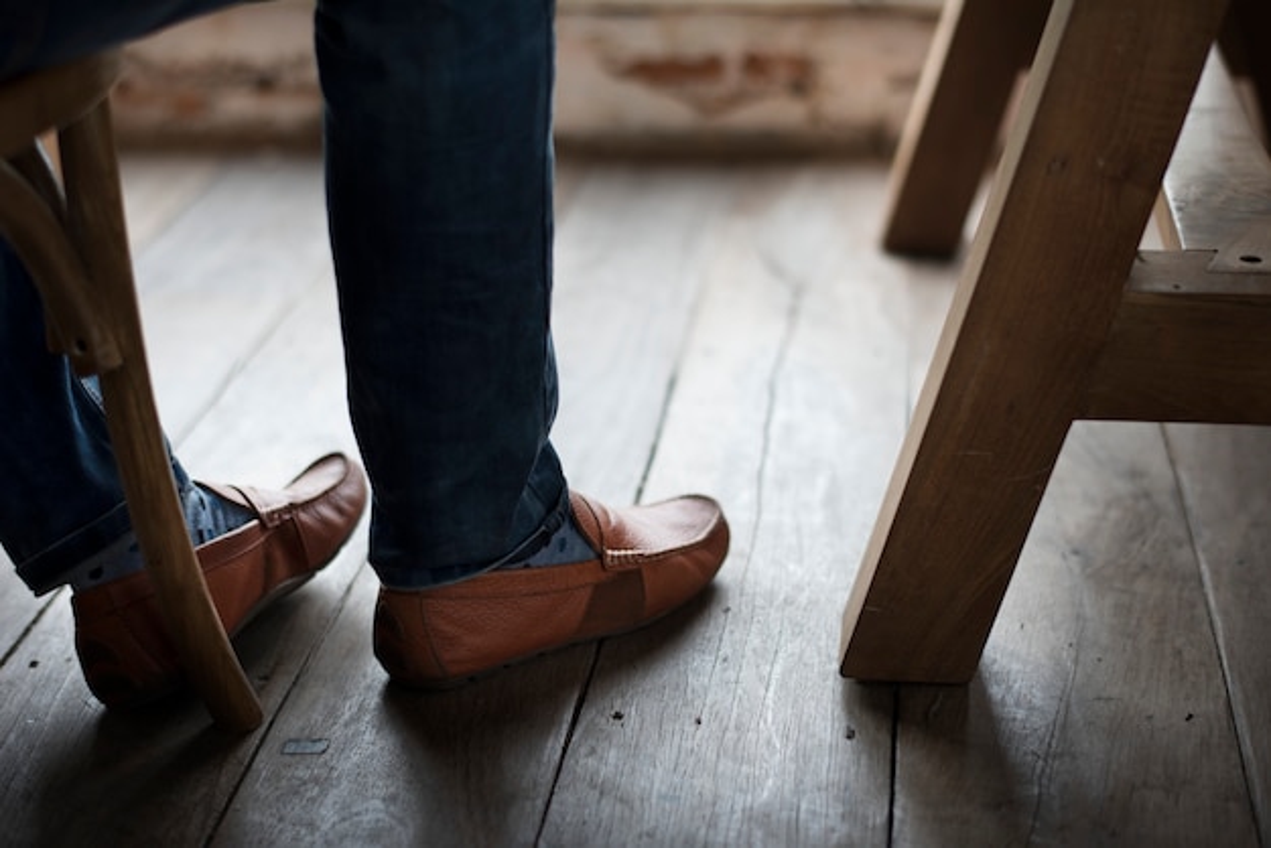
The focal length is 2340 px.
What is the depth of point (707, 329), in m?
2.350
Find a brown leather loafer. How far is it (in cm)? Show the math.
Location: (553, 595)
Endpoints: (378, 656), (727, 530)
Size in the image = sqrt((727 - 378)^2 + (656 - 530)^2) = 371 px
True size: about 28.4 cm
Distance = focal length * true size / size in the image = 2340 * 28.4 / 371 = 179.1 cm
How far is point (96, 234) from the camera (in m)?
1.498
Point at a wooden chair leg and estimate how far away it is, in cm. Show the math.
Location: (145, 431)
Endpoints: (72, 126), (230, 729)
Size in the image = sqrt((230 - 72)^2 + (729 - 126)^2) = 623 px
True size: about 42.0 cm
Distance = focal length * true size / size in the image = 2340 * 42.0 / 623 = 157.8 cm
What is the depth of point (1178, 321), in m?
1.605
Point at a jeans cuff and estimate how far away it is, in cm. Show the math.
Location: (472, 571)
Endpoints: (384, 587), (567, 520)
Size in the image = sqrt((567 - 384)^2 + (587 - 520)^2) = 195 px
True size: about 14.3 cm
Distance = focal length * true size / size in the image = 2340 * 14.3 / 195 = 171.6 cm
